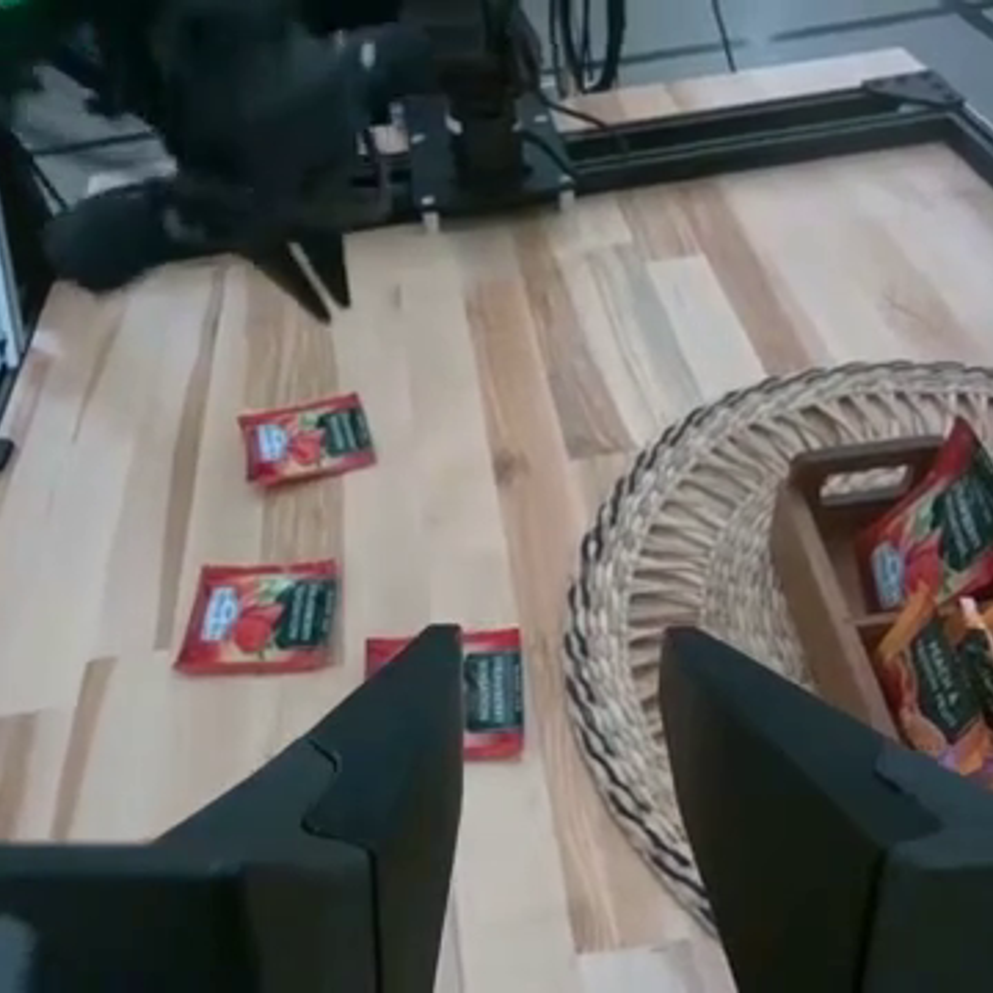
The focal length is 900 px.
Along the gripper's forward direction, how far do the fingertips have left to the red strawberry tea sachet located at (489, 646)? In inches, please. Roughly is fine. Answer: 11
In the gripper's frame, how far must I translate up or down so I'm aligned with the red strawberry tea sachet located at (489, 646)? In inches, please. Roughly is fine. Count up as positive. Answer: -6
